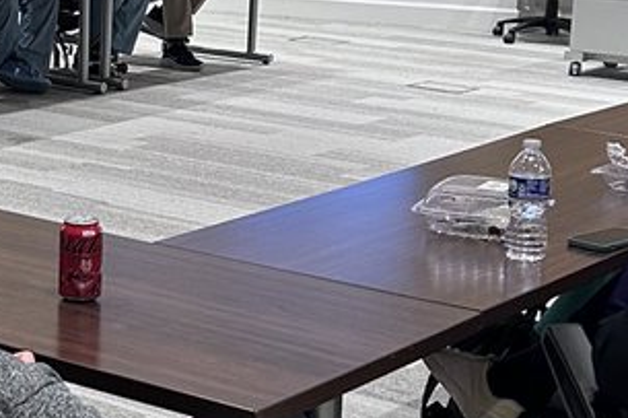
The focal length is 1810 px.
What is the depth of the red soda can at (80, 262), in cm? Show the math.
Edge pixels: (80, 219), (79, 305)
Physical span ≈ 13.3 cm
Apparent span = √((80 − 79)² + (305 − 219)²) = 86 px
Distance = focal length × physical span ÷ apparent span = 1810 × 13.3 ÷ 86 = 279.9 cm
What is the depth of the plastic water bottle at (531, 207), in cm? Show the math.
Edge pixels: (533, 136), (524, 263)
Physical span ≈ 22.9 cm
Apparent span = √((533 − 524)² + (263 − 136)²) = 127 px
Distance = focal length × physical span ÷ apparent span = 1810 × 22.9 ÷ 127 = 326.4 cm
